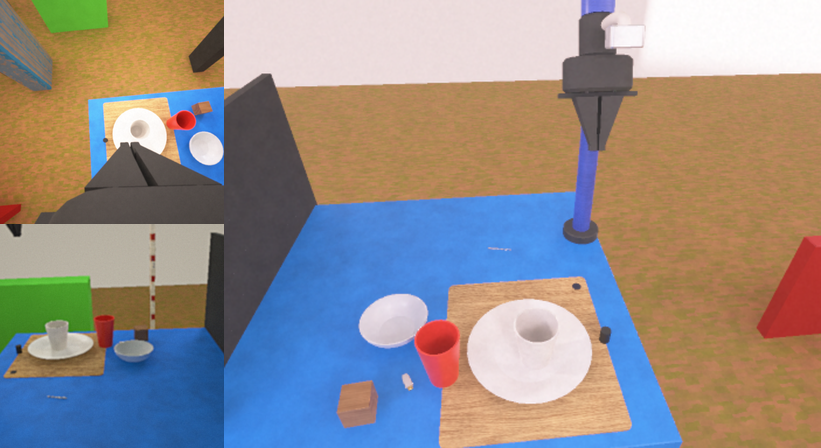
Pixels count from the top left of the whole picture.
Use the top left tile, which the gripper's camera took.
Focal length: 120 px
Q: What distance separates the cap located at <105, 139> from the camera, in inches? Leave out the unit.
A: 18.9
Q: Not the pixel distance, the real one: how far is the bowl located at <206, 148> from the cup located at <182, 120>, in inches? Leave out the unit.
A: 6.2
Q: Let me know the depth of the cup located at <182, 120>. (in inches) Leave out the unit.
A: 18.7
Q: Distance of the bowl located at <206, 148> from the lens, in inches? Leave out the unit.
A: 19.1
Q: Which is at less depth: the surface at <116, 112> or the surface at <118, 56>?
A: surface at <116, 112>
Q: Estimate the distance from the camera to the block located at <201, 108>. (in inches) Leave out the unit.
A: 18.9
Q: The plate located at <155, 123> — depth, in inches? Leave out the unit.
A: 19.8
